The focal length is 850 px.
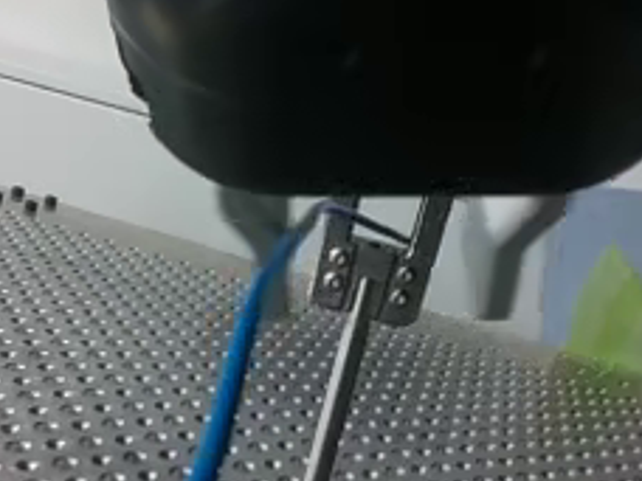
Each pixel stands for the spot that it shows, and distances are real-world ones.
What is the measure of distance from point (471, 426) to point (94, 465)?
0.690 ft

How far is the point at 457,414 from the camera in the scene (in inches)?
18.26

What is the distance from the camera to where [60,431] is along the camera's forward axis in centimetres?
34.6

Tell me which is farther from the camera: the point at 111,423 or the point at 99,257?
the point at 99,257

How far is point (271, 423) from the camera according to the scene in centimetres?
39.9

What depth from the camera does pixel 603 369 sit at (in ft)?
2.000

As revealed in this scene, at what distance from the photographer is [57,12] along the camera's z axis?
1.424 meters

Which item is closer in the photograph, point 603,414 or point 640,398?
point 603,414

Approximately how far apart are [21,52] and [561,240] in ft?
2.951

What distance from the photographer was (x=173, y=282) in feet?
1.868

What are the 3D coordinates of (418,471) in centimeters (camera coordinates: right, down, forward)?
(4.5, 10.7, 39.2)

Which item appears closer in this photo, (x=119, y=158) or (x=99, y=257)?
(x=99, y=257)

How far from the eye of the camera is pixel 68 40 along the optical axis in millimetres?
1428

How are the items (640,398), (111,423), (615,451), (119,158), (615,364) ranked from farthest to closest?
(119,158) → (615,364) → (640,398) → (615,451) → (111,423)

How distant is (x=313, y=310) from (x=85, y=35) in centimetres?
99.6

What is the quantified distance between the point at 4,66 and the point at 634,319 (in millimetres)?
925

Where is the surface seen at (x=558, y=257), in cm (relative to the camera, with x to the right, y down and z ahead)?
(25.5, 1.8, 91.7)

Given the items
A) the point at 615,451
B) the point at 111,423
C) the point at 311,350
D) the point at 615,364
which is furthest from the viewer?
the point at 615,364

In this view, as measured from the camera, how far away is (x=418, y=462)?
39.6 centimetres

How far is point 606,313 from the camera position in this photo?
642 mm

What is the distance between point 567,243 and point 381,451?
23.70 inches

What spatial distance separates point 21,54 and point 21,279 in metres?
0.907

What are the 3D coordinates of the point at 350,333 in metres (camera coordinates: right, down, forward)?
(0.009, 0.027, 0.246)
